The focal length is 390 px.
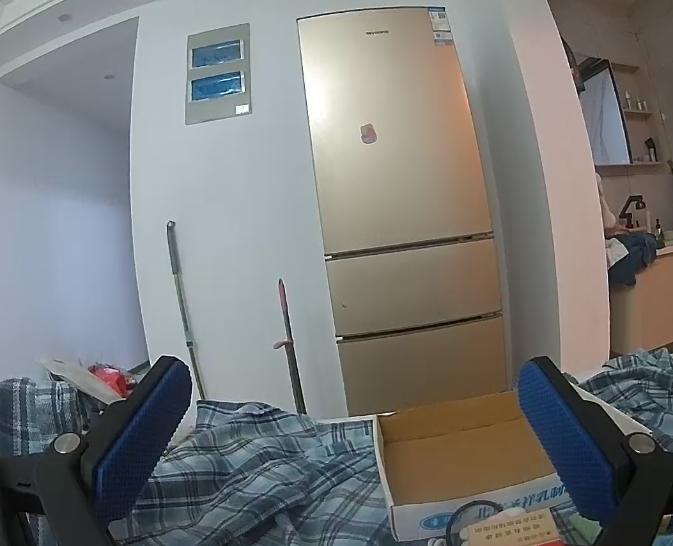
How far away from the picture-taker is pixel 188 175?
65.25 inches

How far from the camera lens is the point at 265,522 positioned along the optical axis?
0.906ft

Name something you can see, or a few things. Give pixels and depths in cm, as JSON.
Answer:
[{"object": "blue plaid cloth", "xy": [254, 478], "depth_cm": 34.1}]

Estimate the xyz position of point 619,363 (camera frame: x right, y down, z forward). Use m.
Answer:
(0.428, 0.147, 0.475)

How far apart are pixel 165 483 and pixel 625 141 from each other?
2269 millimetres

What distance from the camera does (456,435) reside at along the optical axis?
1.356ft

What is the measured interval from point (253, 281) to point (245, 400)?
0.547m

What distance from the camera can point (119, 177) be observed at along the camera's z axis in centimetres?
331.8

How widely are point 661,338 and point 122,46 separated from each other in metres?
3.285

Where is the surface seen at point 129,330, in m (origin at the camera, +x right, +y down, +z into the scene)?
(-1.960, 0.570, 3.333)

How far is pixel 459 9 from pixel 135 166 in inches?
69.82

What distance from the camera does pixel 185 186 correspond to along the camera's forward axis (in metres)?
1.660

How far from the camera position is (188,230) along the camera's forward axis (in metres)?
1.669

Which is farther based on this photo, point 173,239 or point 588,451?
point 173,239

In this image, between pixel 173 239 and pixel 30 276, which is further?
pixel 30 276

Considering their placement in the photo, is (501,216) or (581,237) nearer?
(581,237)

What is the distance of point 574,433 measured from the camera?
7.2 cm

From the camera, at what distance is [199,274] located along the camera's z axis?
1677 millimetres
